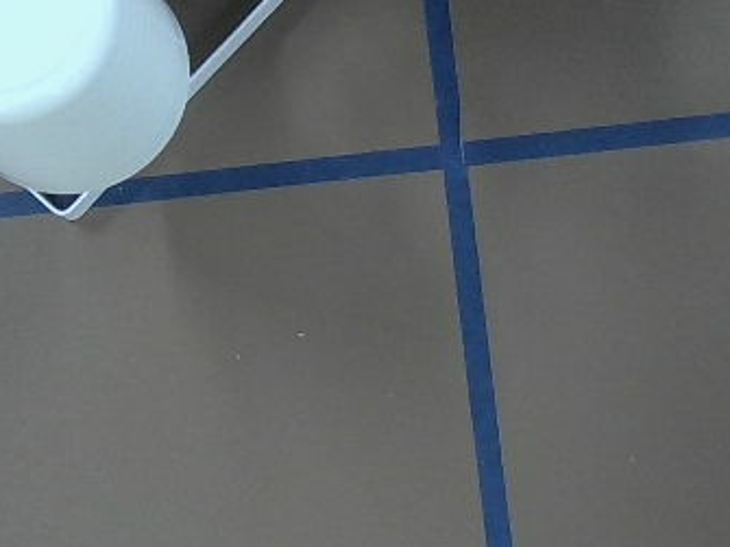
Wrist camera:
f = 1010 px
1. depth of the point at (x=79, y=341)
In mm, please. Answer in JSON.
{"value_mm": 392}
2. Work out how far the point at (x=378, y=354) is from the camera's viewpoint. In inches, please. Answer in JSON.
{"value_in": 15.5}
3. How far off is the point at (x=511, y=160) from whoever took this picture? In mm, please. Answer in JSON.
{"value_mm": 402}
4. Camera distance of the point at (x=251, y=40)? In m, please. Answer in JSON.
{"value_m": 0.403}
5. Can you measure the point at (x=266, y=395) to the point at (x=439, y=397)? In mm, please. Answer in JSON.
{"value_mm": 67}
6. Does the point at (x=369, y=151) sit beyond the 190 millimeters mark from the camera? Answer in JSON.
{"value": true}
